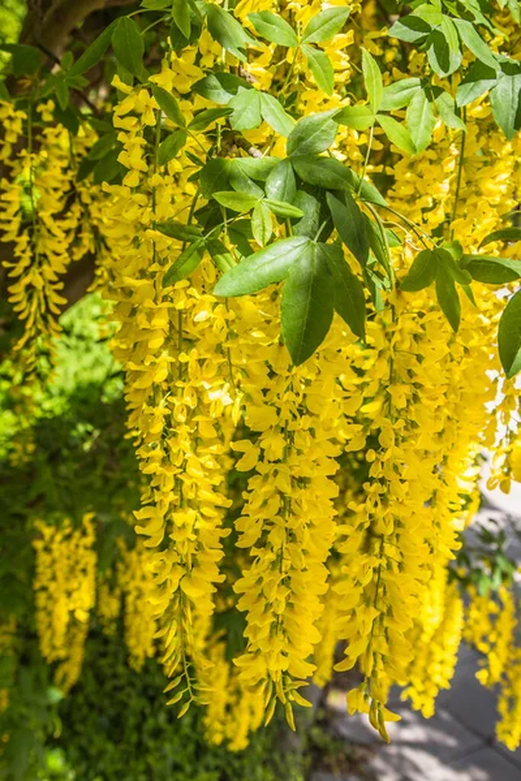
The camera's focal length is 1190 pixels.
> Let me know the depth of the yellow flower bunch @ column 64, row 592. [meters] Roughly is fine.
1.90m.
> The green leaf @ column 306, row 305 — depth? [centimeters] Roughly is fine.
68cm.
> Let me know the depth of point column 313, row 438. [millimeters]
831mm.
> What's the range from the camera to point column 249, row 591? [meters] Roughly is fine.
0.84m.
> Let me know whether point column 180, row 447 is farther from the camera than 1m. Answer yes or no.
No.
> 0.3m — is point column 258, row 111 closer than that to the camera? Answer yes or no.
No.
